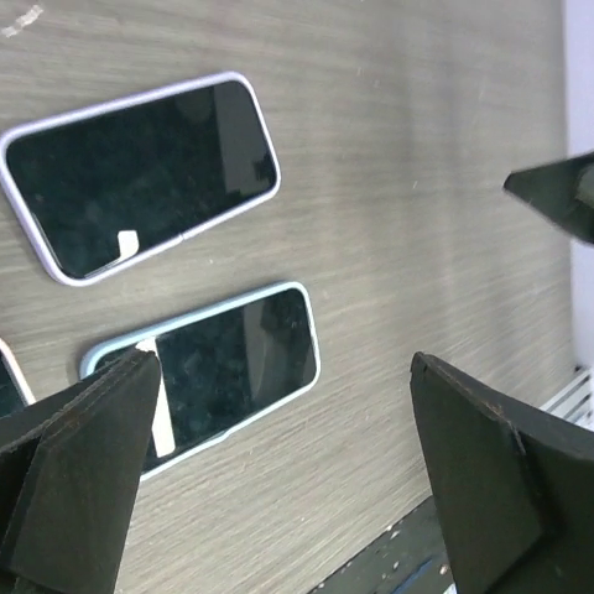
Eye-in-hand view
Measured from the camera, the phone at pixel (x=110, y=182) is 23.8 cm away.
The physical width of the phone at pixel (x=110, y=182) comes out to 7.7 cm.
